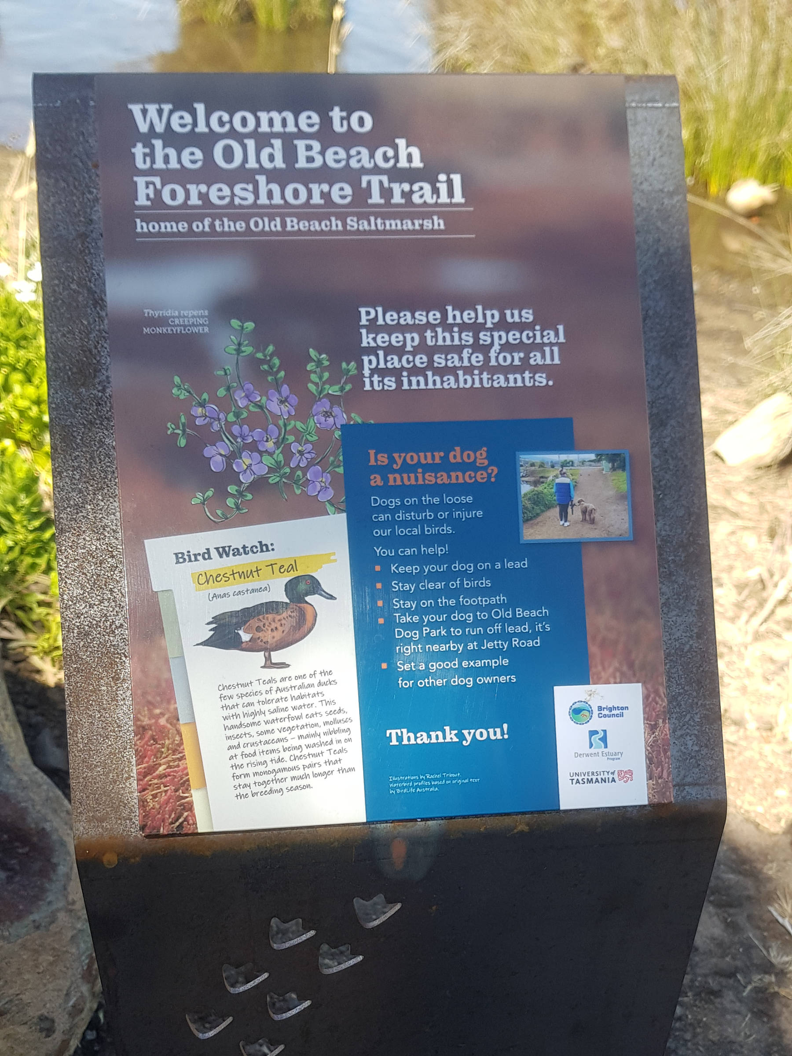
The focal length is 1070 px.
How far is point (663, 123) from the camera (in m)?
0.822
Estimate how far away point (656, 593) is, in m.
0.820
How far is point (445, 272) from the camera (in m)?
0.797
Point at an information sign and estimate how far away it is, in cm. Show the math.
Location: (381, 445)
Endpoints: (334, 80), (434, 814)
Apparent size = √((434 - 334)² + (814 - 80)²) = 741 px
True size ≈ 55.0 cm
Depth = focal length × true size / apparent size = 1070 × 55.0 / 741 = 79.4 cm
